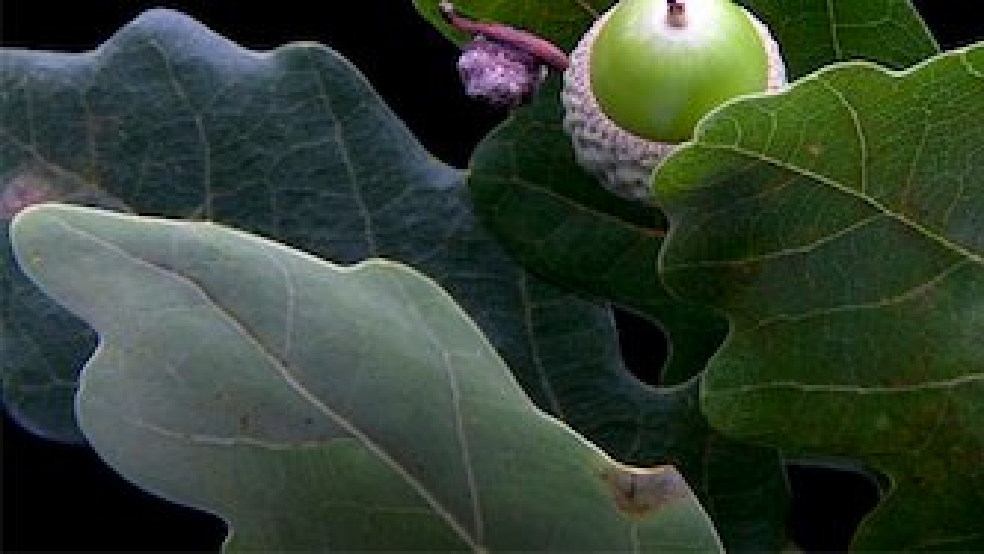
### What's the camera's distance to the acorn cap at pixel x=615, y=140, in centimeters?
26.5 cm

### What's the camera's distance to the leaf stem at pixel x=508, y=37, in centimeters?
27.4 cm

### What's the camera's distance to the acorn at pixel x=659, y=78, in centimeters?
26.1 cm

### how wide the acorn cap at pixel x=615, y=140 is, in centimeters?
1.5 cm

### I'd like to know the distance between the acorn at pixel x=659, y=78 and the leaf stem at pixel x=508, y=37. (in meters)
0.017 m

